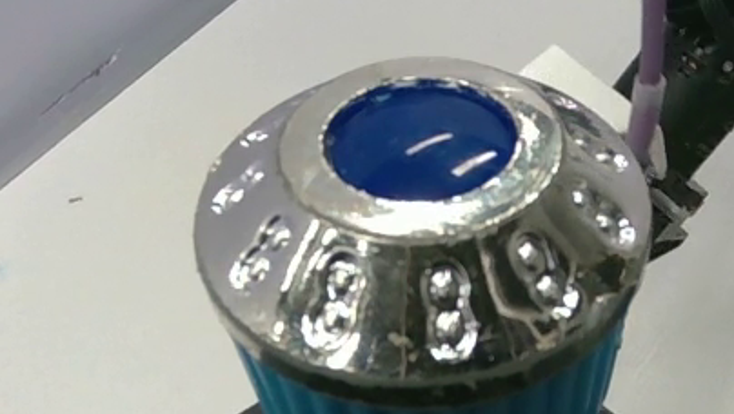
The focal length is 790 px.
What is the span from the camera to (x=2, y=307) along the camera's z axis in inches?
26.69

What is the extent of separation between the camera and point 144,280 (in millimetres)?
672

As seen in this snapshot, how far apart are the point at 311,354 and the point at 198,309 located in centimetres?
60.0

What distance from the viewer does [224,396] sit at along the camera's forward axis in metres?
0.590

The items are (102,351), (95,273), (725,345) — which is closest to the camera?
(725,345)

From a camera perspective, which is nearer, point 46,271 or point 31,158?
point 46,271

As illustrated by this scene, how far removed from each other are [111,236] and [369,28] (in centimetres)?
33.0

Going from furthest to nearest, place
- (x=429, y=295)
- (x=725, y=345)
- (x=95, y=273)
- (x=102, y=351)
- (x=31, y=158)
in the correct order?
(x=31, y=158) → (x=95, y=273) → (x=102, y=351) → (x=725, y=345) → (x=429, y=295)

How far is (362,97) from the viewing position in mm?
72

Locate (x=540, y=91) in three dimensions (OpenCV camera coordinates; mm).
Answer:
(17, -11, 75)

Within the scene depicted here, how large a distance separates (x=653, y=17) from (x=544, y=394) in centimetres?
27.7

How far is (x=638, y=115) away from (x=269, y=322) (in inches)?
10.24

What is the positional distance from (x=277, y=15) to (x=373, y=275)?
840 millimetres

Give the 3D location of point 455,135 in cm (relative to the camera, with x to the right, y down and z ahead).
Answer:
(0.8, -0.6, 6.9)

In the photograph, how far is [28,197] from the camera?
2.477ft

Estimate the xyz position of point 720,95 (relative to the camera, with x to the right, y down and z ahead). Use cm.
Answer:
(15.7, -5.0, 33.6)

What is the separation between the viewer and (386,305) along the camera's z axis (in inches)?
2.38

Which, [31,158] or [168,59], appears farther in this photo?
[168,59]

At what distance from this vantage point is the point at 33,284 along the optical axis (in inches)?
27.07

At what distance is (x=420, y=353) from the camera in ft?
0.196

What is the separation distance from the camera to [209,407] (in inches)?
23.06

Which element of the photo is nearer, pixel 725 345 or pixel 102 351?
pixel 725 345

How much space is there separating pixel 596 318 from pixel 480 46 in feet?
2.485
